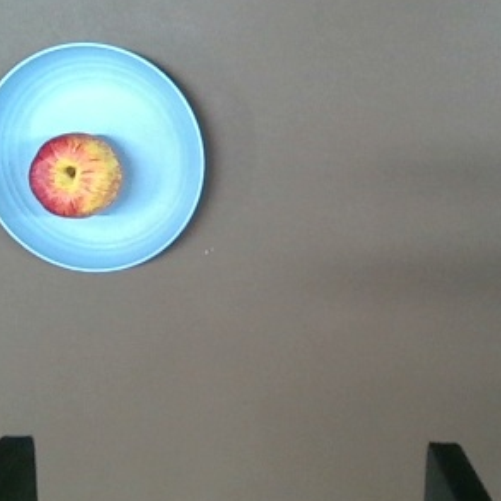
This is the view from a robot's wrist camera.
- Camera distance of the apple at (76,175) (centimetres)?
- 53.1 centimetres.
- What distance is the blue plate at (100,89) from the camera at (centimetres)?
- 57.5 centimetres.
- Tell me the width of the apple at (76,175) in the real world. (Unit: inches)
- 2.9 inches.
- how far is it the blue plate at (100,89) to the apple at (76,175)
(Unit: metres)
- 0.090 metres.
